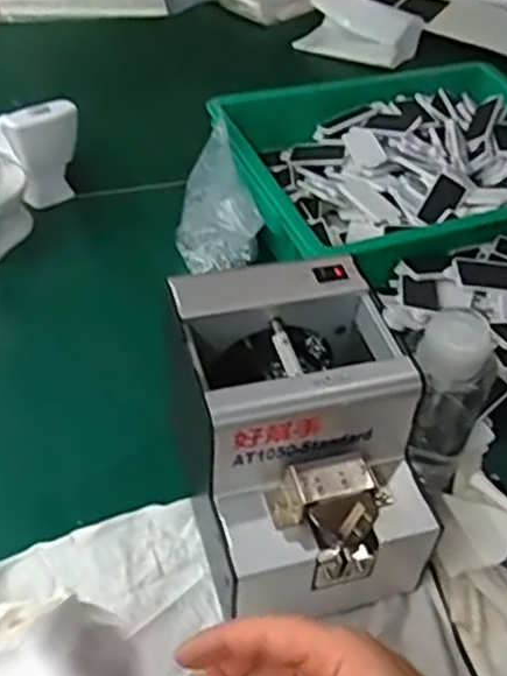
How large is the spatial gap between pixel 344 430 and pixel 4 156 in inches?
18.02

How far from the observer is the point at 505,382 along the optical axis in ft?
1.864

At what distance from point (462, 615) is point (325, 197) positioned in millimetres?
398

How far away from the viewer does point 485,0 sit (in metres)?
1.065

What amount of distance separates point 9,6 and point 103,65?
0.449 ft

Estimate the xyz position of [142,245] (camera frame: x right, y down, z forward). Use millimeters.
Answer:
(-103, -86, 724)

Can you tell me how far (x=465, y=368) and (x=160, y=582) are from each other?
235mm

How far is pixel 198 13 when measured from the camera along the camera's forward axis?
103.5 cm

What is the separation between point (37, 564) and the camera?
486 millimetres

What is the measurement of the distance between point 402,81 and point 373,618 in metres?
0.578

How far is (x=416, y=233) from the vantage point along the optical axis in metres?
0.638

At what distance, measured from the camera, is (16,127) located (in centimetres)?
68.1

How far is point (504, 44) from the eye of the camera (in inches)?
42.17

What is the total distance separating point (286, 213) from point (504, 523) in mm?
309

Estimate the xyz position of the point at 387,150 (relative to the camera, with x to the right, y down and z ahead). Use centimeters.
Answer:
(13.3, -18.3, 75.5)

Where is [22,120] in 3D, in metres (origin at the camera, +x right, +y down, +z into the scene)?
(-0.199, -0.188, 0.683)

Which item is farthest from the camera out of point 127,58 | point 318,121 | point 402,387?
point 127,58

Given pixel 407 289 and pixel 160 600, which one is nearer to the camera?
pixel 160 600

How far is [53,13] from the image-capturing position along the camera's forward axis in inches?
40.34

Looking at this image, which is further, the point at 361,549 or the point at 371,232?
the point at 371,232

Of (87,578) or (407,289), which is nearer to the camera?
(87,578)

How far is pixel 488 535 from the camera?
0.468m

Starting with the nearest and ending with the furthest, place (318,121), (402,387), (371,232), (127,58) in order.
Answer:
(402,387) → (371,232) → (318,121) → (127,58)
